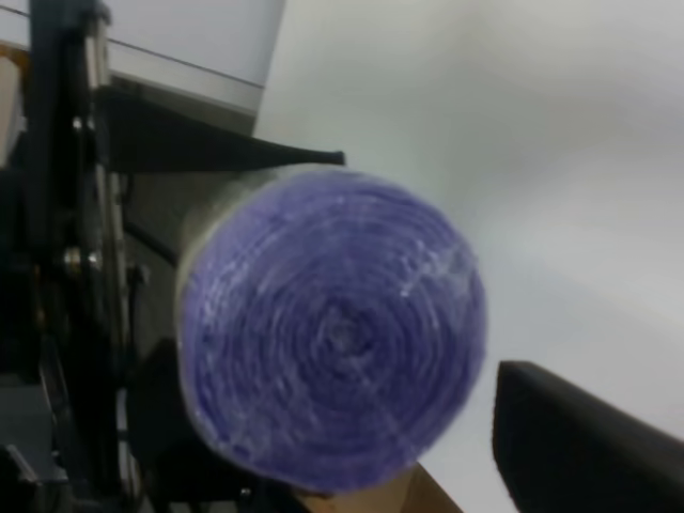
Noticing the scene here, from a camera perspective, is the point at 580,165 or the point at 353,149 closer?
the point at 580,165

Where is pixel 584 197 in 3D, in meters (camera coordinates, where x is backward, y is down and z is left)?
(-0.374, -0.041, -0.134)

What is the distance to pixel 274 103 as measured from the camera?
0.80m

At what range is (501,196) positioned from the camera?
430 mm

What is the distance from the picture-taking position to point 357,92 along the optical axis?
0.62 m

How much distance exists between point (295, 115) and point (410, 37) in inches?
8.40

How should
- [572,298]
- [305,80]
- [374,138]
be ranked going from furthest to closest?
[305,80] > [374,138] > [572,298]

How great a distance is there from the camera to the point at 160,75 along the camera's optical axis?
0.76 metres

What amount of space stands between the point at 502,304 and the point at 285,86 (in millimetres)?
460

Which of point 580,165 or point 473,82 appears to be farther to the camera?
point 473,82

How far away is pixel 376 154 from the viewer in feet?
1.87

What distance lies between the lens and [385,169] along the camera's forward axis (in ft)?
1.83

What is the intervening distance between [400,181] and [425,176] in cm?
3.5

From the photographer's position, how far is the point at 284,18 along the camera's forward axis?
0.81m

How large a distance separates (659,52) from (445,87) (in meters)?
0.18

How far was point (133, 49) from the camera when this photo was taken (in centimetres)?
73.9

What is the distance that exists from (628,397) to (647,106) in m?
0.15

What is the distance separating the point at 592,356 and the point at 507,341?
0.06m

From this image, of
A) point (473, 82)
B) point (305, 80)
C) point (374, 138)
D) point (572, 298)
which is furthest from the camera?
point (305, 80)

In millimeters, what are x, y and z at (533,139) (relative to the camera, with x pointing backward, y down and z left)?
(-413, -82, -116)

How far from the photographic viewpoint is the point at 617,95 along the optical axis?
36.5 cm

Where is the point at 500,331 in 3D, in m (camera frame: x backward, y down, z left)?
(-0.417, 0.039, -0.097)
